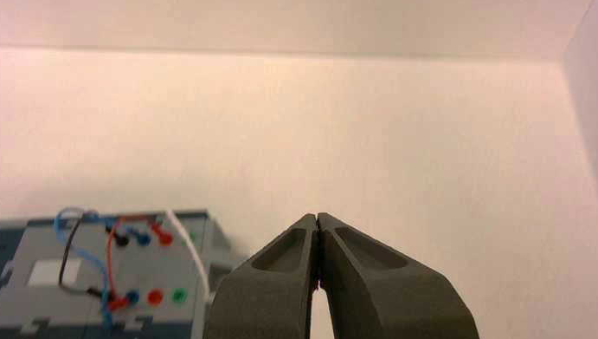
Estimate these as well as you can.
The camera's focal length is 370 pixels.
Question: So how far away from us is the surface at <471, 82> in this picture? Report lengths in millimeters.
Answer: About 564 millimeters from the camera.

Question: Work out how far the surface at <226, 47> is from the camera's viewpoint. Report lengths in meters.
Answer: About 0.631 meters.

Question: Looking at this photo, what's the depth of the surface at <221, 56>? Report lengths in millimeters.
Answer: Its depth is about 639 millimeters.

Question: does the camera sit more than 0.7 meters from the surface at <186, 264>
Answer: no

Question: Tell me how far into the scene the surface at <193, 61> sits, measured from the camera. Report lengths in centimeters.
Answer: Roughly 63.7 centimeters.

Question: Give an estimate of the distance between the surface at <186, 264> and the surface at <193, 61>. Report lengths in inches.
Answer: Just about 16.1 inches.

